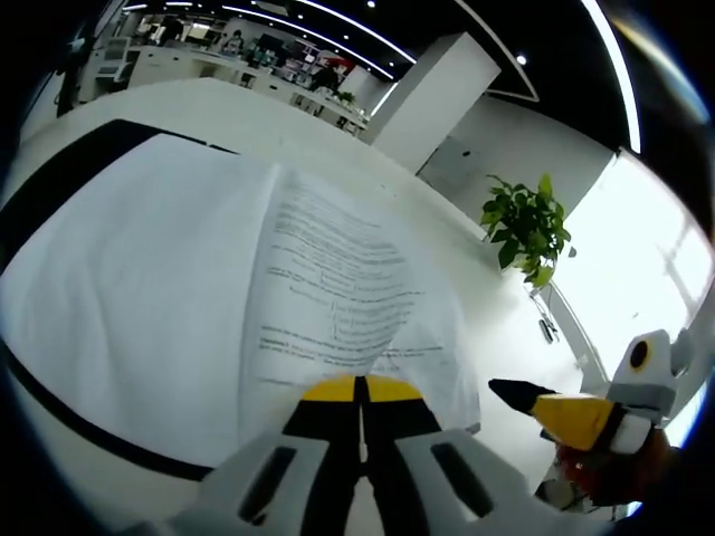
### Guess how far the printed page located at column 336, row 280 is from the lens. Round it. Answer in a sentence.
The range from the camera to the printed page located at column 336, row 280 is 18 centimetres.

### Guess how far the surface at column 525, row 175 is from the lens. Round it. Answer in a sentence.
The range from the camera to the surface at column 525, row 175 is 212 centimetres.

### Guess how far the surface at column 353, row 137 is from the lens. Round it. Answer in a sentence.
The range from the camera to the surface at column 353, row 137 is 89 centimetres.

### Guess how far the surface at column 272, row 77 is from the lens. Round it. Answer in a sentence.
The range from the camera to the surface at column 272, row 77 is 167 centimetres.

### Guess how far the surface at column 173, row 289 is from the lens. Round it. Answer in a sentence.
The range from the camera to the surface at column 173, row 289 is 10 centimetres.

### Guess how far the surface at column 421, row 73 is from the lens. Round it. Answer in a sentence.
The range from the camera to the surface at column 421, row 73 is 201 centimetres.

